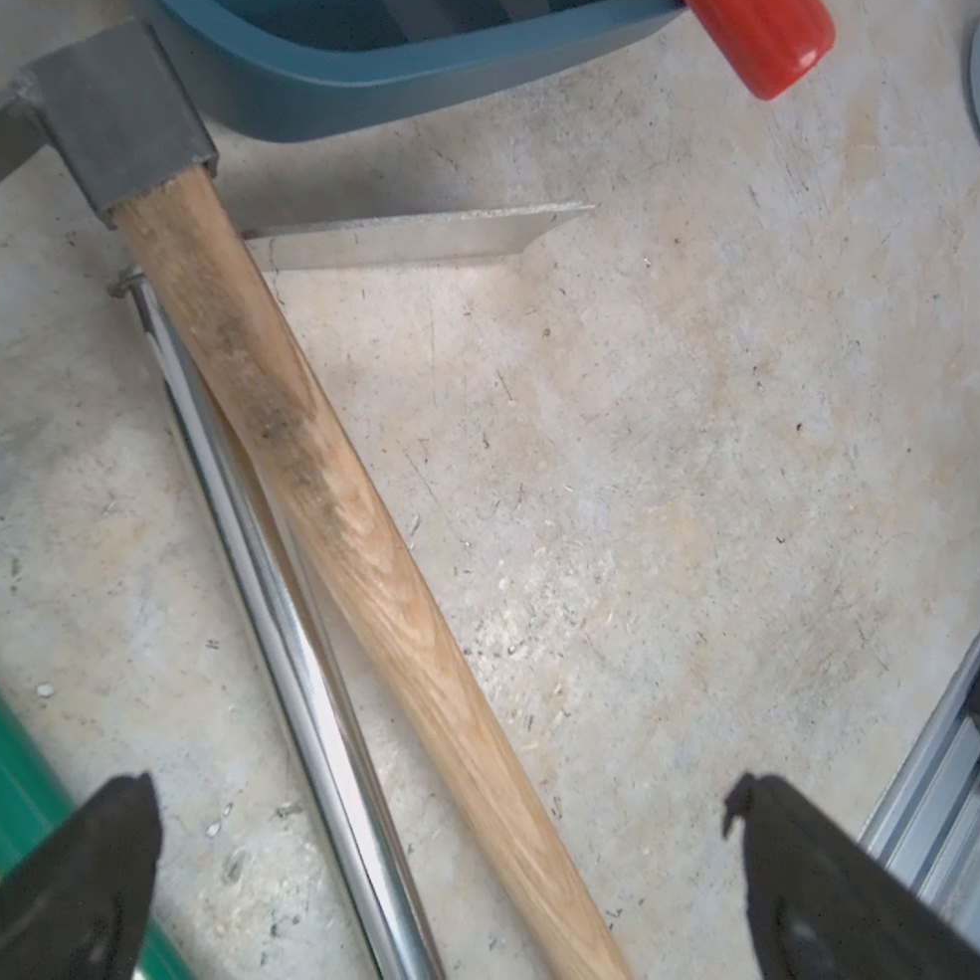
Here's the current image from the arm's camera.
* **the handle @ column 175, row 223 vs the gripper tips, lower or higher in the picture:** higher
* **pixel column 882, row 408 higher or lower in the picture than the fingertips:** higher
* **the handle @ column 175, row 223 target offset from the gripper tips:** 5.7 cm to the left, 5.6 cm up, 9.1 cm forward
